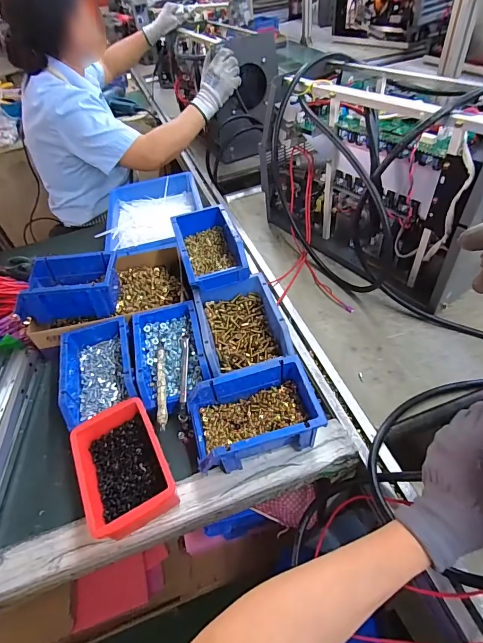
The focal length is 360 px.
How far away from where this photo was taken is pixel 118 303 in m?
0.639

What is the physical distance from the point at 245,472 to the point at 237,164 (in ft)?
3.118

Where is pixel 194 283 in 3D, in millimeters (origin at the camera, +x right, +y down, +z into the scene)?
(-74, -62, 572)

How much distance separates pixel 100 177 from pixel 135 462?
0.867 metres

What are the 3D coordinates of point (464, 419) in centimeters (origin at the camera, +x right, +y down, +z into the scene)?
(21.2, 9.4, 34.1)

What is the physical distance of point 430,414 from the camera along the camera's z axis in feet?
1.686

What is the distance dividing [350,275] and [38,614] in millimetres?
914

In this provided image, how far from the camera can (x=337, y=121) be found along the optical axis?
2.022 feet

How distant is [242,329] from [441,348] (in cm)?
31.9

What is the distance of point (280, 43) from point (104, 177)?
1.692 meters

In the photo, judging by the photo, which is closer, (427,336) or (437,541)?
(437,541)

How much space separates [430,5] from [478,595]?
7.180ft

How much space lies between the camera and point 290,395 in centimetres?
48.5

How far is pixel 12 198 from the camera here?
60.31 inches

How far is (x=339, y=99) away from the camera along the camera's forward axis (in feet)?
1.964

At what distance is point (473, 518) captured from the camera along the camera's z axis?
0.289 meters

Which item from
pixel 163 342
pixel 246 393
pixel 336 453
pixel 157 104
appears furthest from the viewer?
pixel 157 104

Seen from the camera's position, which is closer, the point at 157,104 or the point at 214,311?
the point at 214,311

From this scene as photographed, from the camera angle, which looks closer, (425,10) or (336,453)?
(336,453)

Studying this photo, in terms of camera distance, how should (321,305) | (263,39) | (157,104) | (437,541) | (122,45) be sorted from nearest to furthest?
(437,541)
(321,305)
(263,39)
(122,45)
(157,104)

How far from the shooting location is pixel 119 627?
66.5cm

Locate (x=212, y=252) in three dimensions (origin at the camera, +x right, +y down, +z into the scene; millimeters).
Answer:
(-53, -124, 647)

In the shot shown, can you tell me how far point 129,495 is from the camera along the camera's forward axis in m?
0.431
